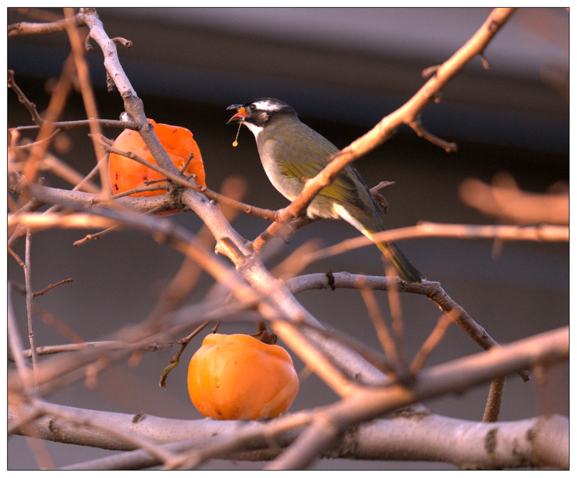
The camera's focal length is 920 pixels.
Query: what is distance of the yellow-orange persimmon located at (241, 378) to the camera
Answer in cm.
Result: 61.1 centimeters.
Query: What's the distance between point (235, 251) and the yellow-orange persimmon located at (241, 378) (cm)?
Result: 8.7 centimeters.
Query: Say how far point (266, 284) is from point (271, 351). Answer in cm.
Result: 7.6 centimeters.
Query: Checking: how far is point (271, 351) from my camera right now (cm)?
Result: 63.1 centimeters.
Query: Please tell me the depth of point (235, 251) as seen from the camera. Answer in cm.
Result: 59.2 centimeters.
